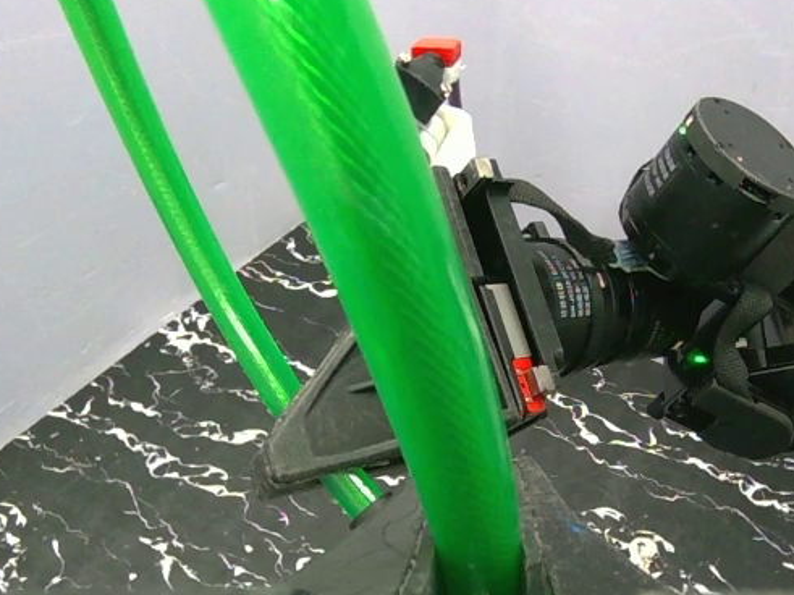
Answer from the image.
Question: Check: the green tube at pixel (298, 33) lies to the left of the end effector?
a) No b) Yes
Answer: b

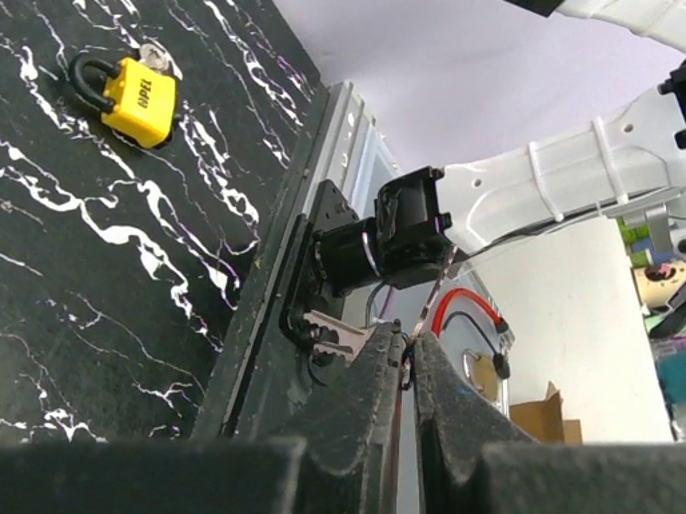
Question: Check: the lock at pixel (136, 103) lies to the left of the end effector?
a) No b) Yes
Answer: b

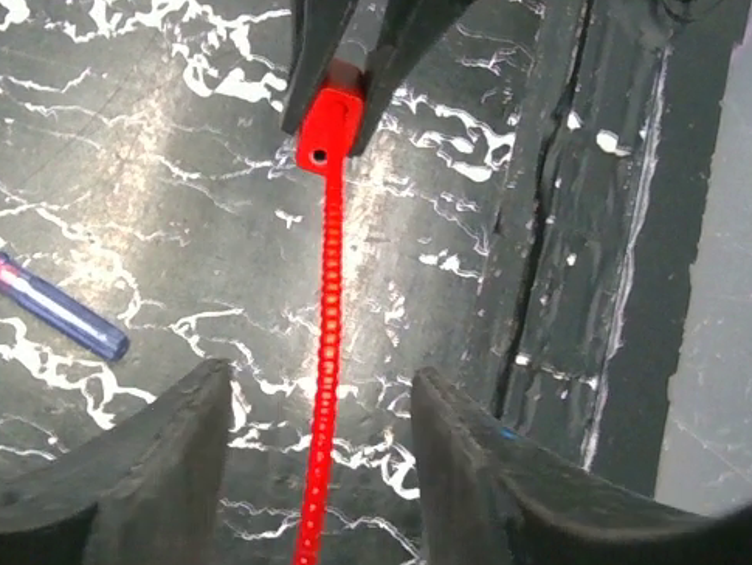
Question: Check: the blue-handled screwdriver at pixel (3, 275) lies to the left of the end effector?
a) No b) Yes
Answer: b

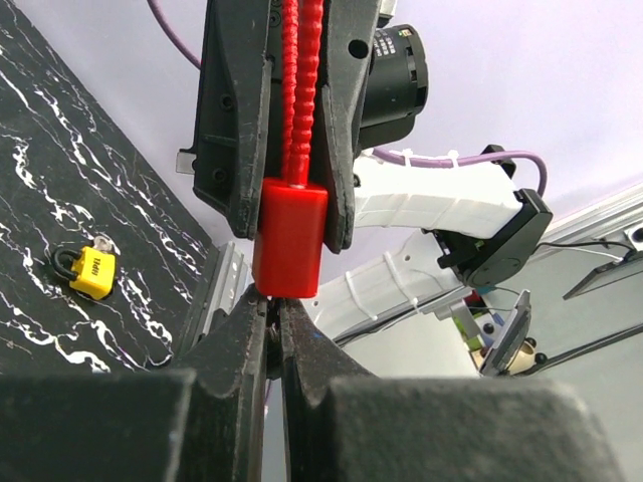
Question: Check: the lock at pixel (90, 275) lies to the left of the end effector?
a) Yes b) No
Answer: a

